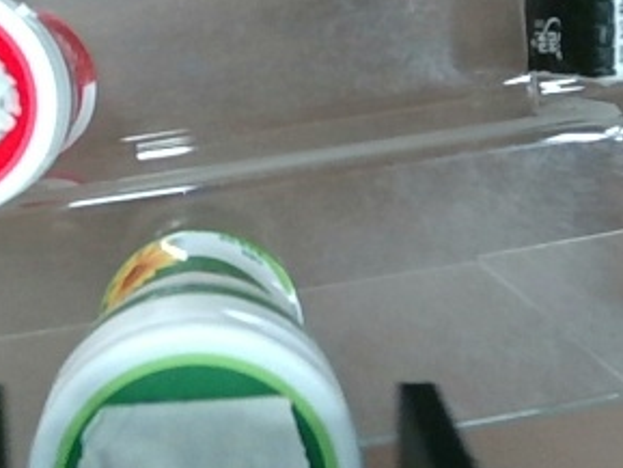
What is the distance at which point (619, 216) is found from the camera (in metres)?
0.227

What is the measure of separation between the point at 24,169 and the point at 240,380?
0.081 m

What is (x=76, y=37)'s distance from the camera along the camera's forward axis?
0.840ft

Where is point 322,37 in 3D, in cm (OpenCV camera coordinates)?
(0.4, -6.7, 27.7)

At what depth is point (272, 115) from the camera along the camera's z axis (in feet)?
0.921

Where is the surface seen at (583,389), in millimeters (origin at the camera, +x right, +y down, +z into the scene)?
(73, 41, 237)

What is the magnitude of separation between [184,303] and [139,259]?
61 mm

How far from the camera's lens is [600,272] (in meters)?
0.230

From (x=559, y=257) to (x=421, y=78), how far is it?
84 millimetres

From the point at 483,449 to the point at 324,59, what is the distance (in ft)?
0.696

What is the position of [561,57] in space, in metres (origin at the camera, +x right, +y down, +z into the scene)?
(0.074, -0.053, 0.246)

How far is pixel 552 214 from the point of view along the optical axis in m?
0.225

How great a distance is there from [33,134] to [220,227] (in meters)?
0.055

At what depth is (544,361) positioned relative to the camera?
23.4 centimetres

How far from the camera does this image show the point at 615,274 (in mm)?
231

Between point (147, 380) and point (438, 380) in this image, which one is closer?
point (147, 380)

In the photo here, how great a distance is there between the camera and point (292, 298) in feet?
0.693

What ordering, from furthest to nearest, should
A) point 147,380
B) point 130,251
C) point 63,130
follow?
point 130,251 > point 63,130 > point 147,380

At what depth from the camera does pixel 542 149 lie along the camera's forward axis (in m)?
0.221

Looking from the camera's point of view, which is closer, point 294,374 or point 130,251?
point 294,374

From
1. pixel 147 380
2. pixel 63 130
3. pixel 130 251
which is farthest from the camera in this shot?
pixel 130 251
